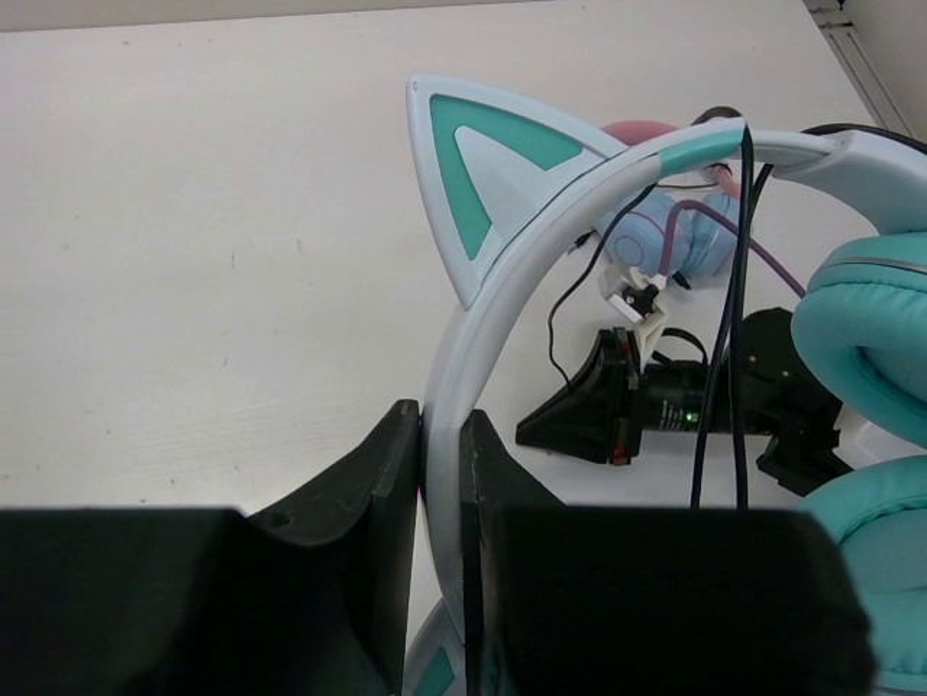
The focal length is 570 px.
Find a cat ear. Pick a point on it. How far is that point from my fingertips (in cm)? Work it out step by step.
Where the fingertips would meet: at (440, 417), depth: about 14.9 cm
Cat ear: at (494, 152), depth: about 12.0 cm
Forward = object depth - fingertip depth = 12.0 - 14.9 = -2.9 cm
Right of the fingertips: about 1.3 cm
Down from the fingertips: about -5.9 cm
Distance = sqrt(forward^2 + right^2 + down^2) = sqrt((-2.9)^2 + 1.3^2 + (-5.9)^2) = 6.7 cm
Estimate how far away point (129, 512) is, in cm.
3.4
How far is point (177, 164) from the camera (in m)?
0.577
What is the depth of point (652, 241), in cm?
52.9
